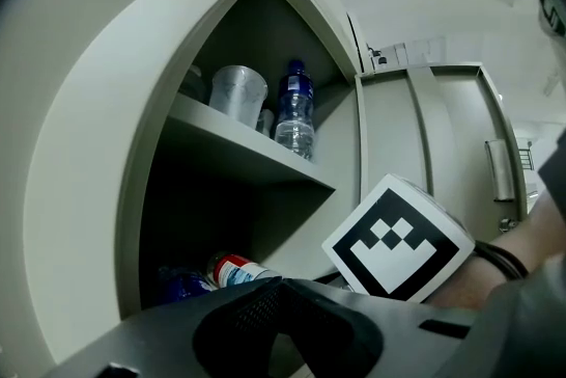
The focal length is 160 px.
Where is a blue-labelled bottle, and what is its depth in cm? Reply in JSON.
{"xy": [295, 132], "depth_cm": 23.3}
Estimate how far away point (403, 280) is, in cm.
6.5
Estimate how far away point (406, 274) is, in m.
0.07
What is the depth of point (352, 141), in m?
0.26
